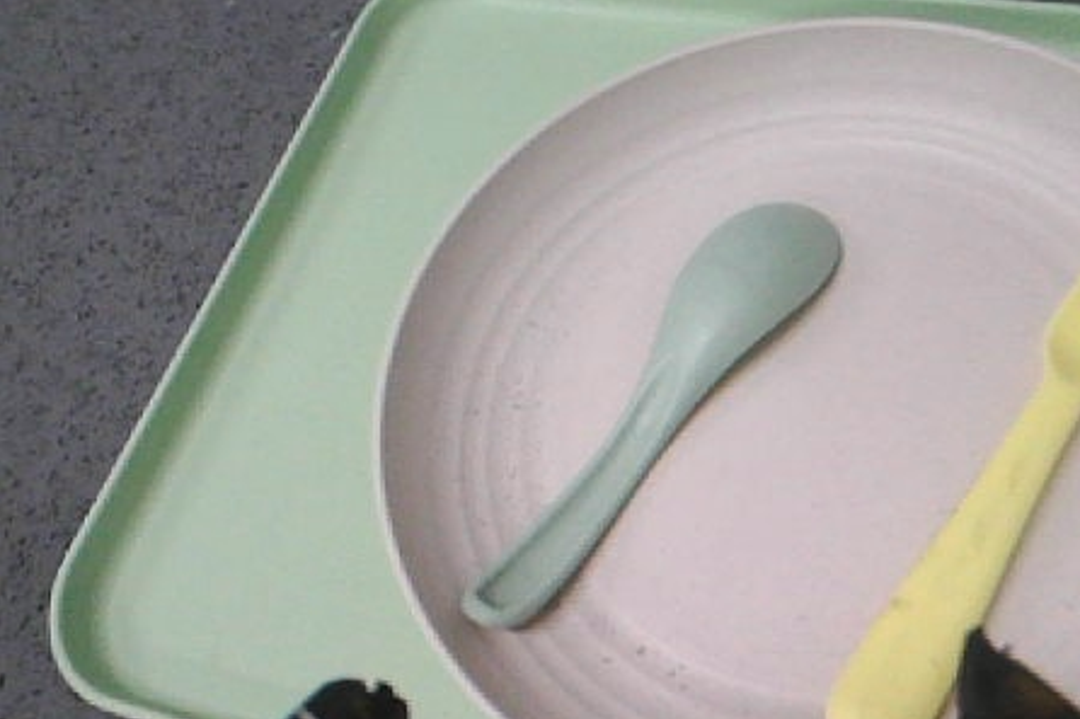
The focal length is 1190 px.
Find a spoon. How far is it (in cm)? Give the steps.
Position in the image: (771, 255)
Edge pixels: (463, 611), (809, 209)
Apparent span = √((809 − 463)² + (611 − 209)²) = 530 px
True span ≈ 14.5 cm
Depth = focal length × true span ÷ apparent span = 1190 × 14.5 ÷ 530 = 32.6 cm
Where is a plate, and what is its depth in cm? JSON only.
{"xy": [972, 158], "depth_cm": 33.5}
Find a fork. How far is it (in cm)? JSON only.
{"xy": [889, 691], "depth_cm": 26.9}
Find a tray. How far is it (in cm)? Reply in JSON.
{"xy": [228, 582], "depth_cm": 32.3}
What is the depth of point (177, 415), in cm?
34.7
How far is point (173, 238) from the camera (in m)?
0.390
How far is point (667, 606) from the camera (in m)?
0.293
